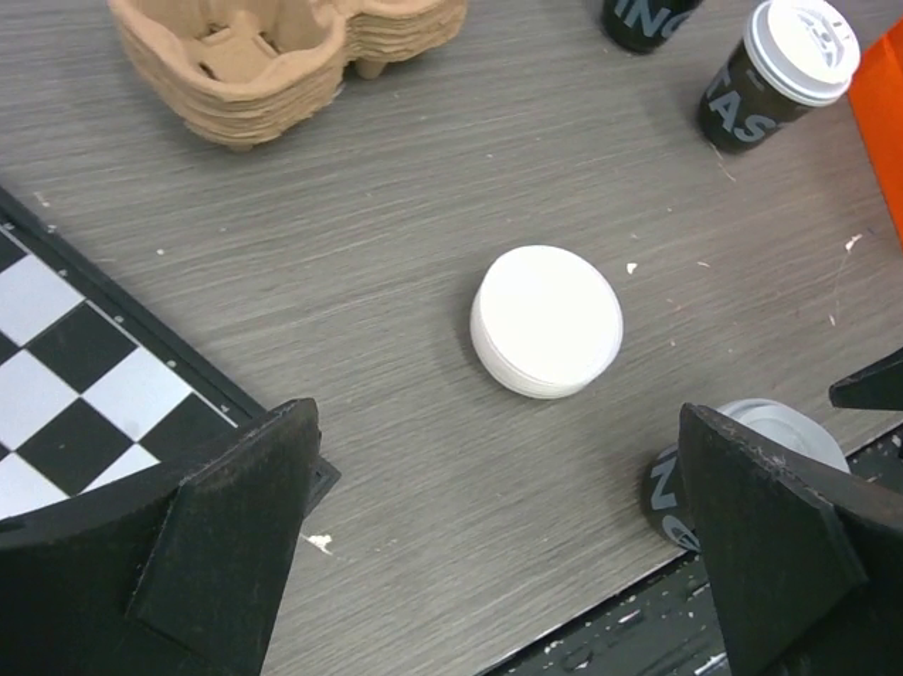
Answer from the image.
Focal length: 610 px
finger-to-chequered board at (x=6, y=342) gap ... 28.2 centimeters
